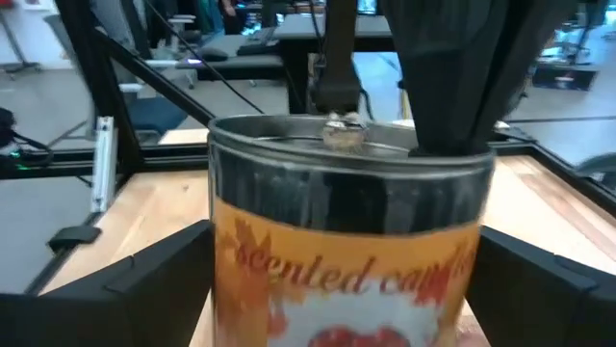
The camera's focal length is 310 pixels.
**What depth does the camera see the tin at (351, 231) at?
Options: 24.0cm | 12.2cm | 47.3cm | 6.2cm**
6.2cm

